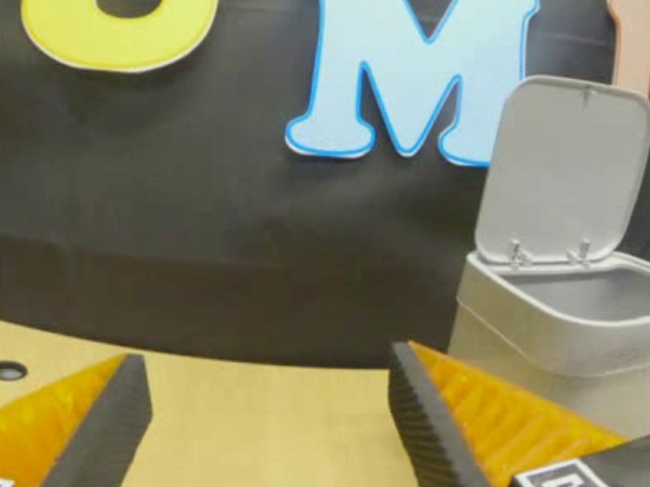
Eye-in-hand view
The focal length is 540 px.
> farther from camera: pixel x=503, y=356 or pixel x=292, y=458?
pixel x=292, y=458
